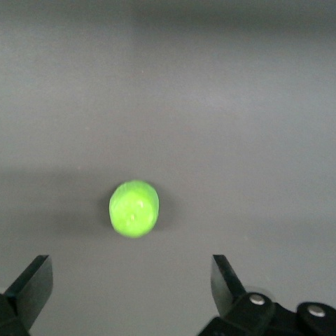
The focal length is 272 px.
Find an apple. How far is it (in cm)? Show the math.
Pixel: (134, 208)
Edge pixels: (134, 180), (134, 237)
Size in pixels = 237 - 180 = 57 px
True size ≈ 8.0 cm
Depth = focal length * true size / size in pixels = 272 * 8.0 / 57 = 38.2 cm
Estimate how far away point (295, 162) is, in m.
0.417
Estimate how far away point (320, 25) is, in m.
0.379
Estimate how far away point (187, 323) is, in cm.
47.5
